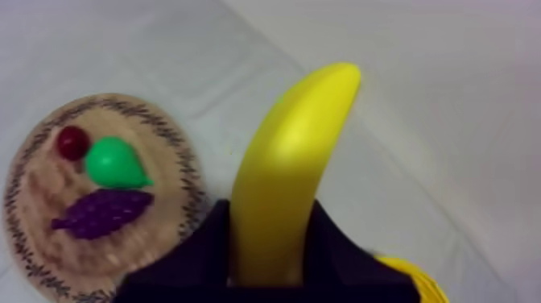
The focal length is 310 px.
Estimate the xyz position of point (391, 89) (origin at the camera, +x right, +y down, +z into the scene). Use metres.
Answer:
(0.155, -0.086, 0.407)

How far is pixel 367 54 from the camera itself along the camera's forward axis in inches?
15.64

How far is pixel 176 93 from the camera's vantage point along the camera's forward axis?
1.435 ft

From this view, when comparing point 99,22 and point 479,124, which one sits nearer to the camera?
point 479,124

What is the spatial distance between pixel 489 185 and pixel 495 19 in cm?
23.5

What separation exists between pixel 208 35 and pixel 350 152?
11.71 inches

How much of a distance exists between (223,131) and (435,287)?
0.345 metres

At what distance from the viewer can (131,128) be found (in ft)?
1.314

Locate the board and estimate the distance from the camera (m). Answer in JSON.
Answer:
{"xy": [33, 201], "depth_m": 0.332}

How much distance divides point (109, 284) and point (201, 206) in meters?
0.158

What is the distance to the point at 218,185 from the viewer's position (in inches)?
15.88

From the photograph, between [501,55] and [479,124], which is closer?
[501,55]

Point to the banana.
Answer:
(294,153)

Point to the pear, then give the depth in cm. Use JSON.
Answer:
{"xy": [113, 161], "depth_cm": 33.3}

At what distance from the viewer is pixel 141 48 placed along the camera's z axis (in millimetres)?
452

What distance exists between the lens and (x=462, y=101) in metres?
0.338

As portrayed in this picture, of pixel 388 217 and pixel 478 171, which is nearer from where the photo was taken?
pixel 478 171

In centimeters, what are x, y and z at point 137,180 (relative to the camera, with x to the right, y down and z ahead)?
(-17.7, 3.5, 36.1)

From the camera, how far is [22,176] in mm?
337

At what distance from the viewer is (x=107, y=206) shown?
12.29 inches
